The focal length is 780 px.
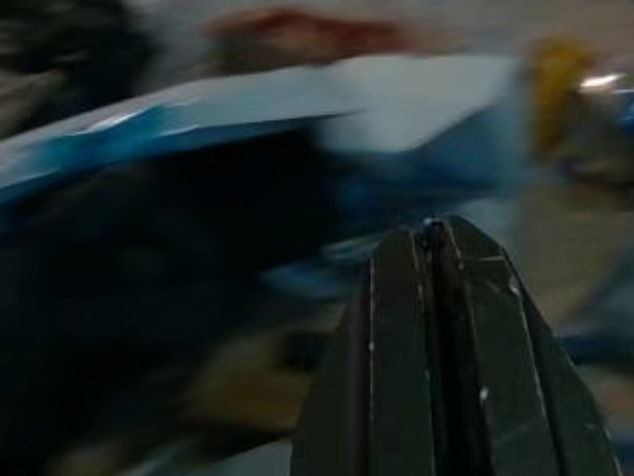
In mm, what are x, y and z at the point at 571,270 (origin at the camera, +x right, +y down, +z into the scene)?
(114, 15, 347)

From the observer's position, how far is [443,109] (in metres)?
0.358

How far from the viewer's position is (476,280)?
0.085m

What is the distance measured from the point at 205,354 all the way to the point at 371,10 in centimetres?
22.9

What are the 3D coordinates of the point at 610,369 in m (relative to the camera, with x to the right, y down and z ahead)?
(0.110, 0.049, 0.293)

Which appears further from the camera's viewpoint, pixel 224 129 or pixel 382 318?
pixel 224 129

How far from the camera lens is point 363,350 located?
0.080 meters

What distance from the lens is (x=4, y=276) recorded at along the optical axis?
0.915 ft

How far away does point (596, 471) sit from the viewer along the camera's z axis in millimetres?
68

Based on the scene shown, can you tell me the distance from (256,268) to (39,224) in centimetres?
10.0

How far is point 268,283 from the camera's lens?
36.3 cm

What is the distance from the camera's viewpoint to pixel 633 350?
29.7 centimetres

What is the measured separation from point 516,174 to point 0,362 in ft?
0.780

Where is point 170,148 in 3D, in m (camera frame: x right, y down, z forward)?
(-0.059, -0.037, 0.321)

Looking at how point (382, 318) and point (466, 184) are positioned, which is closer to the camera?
point (382, 318)

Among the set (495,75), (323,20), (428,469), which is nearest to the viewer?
(428,469)

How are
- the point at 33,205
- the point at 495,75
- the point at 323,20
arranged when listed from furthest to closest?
the point at 323,20 > the point at 495,75 > the point at 33,205

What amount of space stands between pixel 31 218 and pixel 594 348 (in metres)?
0.220

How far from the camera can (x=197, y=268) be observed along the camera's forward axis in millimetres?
336

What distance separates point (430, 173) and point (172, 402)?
0.147 m

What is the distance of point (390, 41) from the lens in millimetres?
450

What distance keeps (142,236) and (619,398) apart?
0.624ft
